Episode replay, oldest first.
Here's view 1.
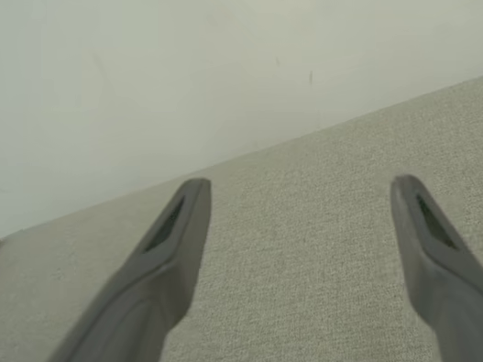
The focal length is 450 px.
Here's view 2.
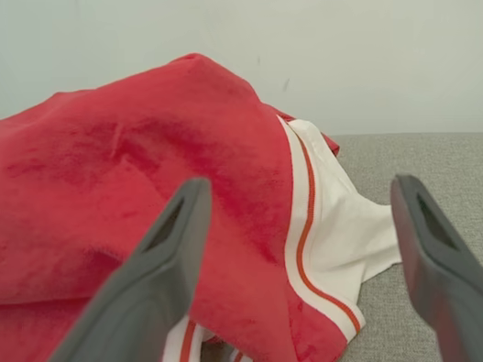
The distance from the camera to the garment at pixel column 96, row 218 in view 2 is 18 cm.
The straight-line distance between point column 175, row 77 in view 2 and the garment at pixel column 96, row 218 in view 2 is 7 cm.
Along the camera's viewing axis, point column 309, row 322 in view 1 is 25 cm out.
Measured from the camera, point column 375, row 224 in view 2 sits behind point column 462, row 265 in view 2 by 17 cm.
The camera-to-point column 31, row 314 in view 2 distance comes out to 19 cm.
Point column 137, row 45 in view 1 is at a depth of 65 cm.
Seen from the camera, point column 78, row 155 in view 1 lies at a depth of 77 cm.
